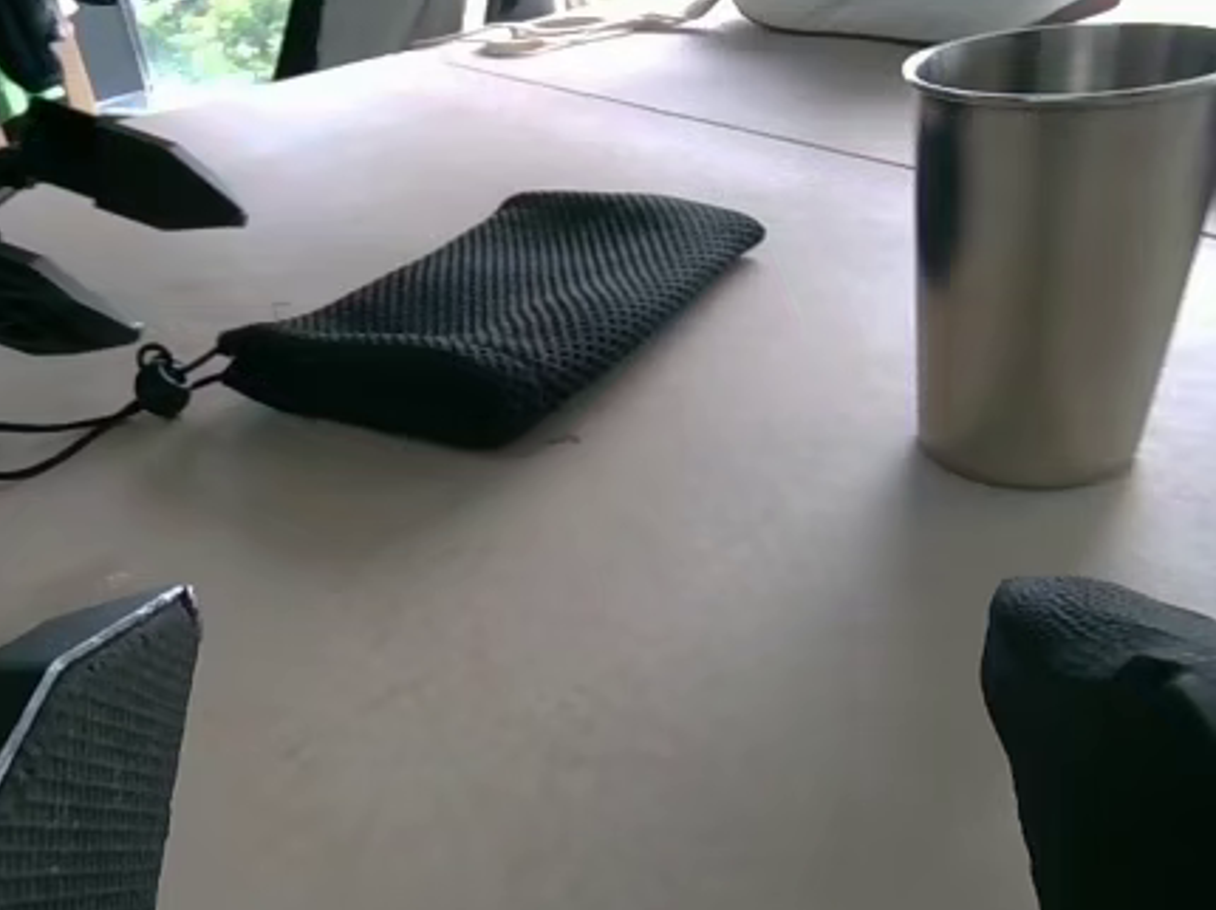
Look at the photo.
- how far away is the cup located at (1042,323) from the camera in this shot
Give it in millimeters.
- 226 millimeters.
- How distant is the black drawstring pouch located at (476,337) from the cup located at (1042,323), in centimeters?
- 14.6 centimeters.
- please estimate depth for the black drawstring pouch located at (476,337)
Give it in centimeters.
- 31.4 centimeters.
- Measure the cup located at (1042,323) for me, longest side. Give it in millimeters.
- 99 millimeters.
